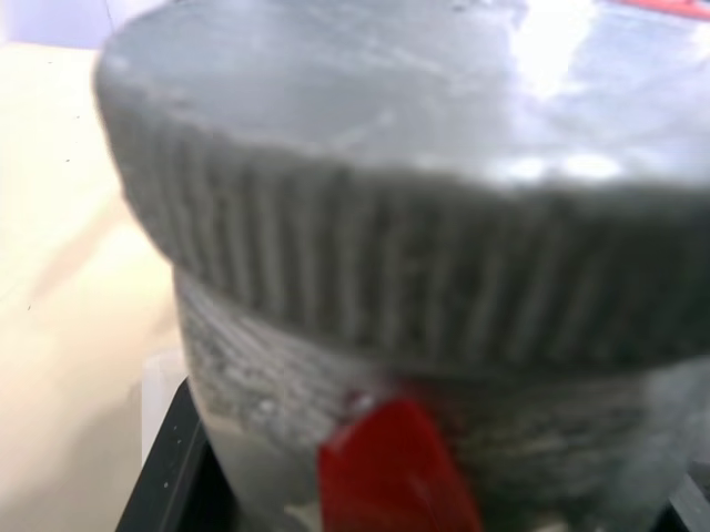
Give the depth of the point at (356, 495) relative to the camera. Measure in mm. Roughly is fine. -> 62 millimetres
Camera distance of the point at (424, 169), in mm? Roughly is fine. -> 108 millimetres
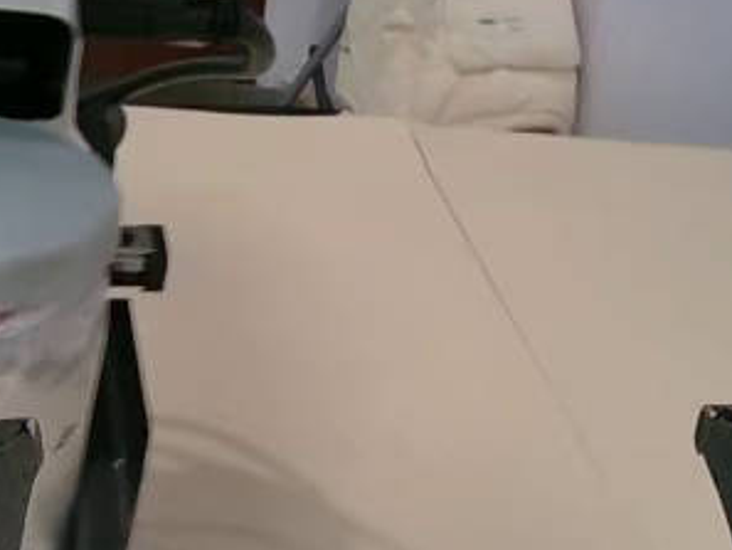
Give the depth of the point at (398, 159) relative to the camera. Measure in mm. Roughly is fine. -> 688 millimetres
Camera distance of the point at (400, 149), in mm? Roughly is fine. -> 700 millimetres
